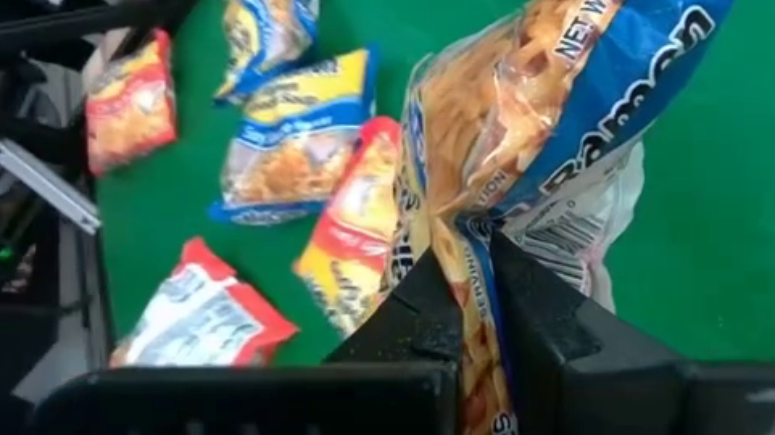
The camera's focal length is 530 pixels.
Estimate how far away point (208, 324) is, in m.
0.34
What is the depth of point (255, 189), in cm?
36.1
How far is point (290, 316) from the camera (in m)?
0.35
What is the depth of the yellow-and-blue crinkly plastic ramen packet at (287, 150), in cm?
36.6
